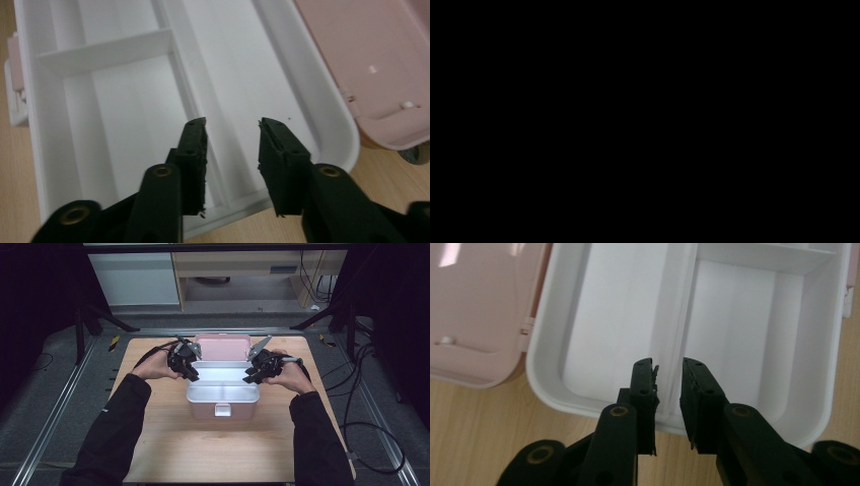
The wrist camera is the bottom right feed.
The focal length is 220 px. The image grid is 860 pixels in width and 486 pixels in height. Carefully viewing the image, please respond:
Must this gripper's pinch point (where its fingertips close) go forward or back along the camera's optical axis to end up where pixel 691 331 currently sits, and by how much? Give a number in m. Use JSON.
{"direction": "forward", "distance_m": 0.029}

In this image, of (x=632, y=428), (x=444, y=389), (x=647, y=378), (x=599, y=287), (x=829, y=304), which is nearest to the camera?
(x=632, y=428)

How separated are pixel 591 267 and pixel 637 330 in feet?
0.17

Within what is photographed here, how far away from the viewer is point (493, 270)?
16.5cm

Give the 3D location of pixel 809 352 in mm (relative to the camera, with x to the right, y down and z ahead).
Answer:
(95, -7, 126)

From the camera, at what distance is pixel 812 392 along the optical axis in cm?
11.3

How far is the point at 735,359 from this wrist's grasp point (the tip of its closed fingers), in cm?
5.4

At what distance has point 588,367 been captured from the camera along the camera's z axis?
0.14 m

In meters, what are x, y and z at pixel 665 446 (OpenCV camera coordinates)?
(0.022, 0.089, 0.238)

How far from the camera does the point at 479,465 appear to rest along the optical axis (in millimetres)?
244

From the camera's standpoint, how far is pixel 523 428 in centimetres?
24.5

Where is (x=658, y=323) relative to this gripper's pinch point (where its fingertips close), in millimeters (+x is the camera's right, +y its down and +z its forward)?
(-1, -34, 27)

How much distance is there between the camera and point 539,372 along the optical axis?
0.12 metres

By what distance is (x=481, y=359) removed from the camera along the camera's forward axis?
0.15 m

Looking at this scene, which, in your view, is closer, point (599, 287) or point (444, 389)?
point (599, 287)

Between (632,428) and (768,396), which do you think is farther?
(768,396)

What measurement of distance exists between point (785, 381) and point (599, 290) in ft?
0.43

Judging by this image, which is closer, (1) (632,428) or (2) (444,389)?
(1) (632,428)

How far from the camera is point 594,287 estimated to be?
146 mm

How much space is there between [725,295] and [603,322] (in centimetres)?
8.1

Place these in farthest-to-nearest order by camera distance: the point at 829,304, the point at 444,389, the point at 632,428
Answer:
the point at 444,389
the point at 829,304
the point at 632,428

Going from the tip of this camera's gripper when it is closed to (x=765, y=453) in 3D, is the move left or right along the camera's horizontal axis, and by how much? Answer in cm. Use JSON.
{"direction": "right", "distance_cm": 2.0}

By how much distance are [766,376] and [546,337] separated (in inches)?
5.33

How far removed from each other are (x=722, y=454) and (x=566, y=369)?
0.349 feet

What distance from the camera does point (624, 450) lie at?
0.06 metres

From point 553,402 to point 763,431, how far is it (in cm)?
10.1

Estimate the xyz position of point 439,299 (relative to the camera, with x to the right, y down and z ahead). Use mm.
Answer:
(-159, -51, 169)
